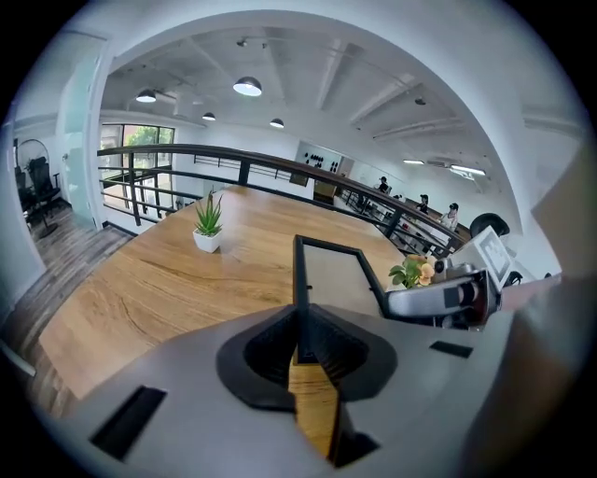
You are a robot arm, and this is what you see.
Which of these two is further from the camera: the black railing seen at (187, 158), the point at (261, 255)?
Between the black railing seen at (187, 158) and the point at (261, 255), the object deeper in the scene is the black railing seen at (187, 158).
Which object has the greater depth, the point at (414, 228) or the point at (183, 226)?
Between the point at (183, 226) and the point at (414, 228), the one that lies farther from the camera is the point at (414, 228).
